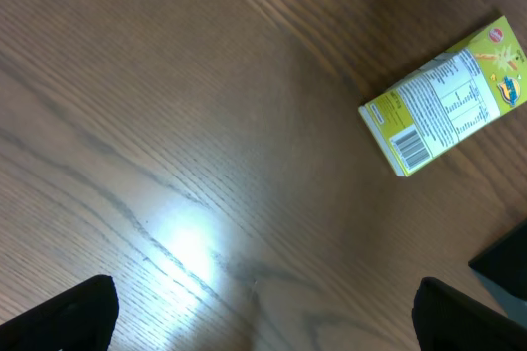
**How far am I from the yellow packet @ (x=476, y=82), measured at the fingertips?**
roughly 0.298 m

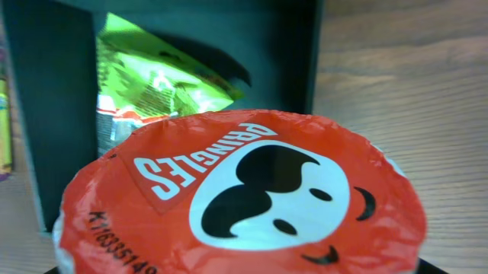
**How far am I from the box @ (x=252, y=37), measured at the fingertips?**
roughly 0.155 m

